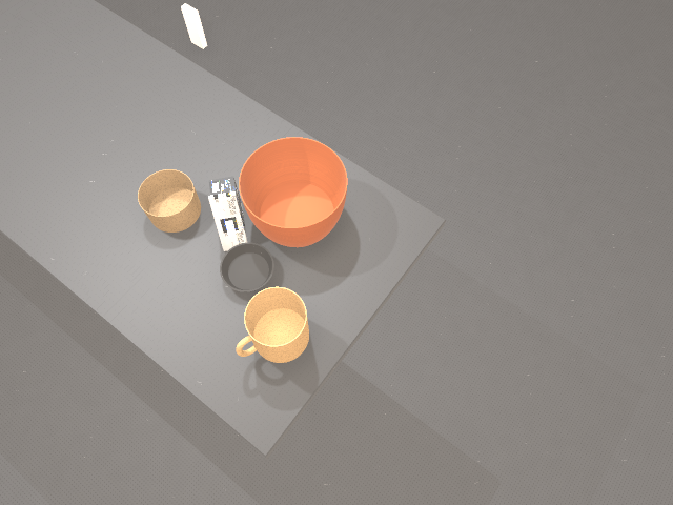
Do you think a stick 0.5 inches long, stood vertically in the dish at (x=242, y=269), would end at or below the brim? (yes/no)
Yes
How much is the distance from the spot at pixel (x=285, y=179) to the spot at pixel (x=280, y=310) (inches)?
10.8 inches
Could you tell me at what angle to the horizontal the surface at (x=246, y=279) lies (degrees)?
0°
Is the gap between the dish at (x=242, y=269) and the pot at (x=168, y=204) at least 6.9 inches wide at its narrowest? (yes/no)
No
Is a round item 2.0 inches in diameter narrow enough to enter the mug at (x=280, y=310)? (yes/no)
Yes
